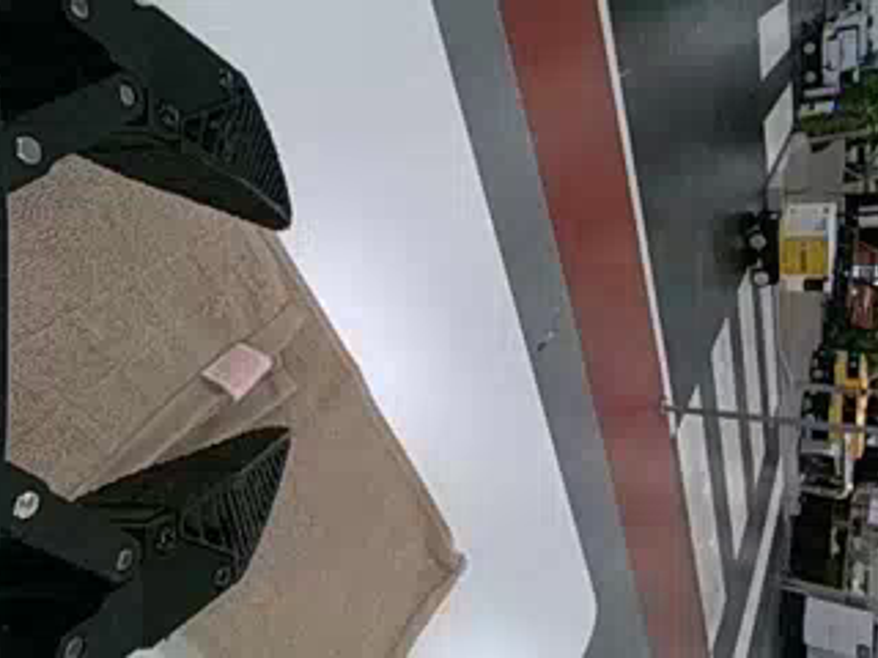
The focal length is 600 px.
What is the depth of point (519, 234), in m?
2.21
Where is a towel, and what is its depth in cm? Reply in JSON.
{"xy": [349, 478], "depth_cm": 38.9}
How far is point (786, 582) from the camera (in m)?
7.35
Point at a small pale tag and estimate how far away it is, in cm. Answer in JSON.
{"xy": [237, 371], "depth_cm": 30.1}
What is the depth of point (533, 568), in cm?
61.8
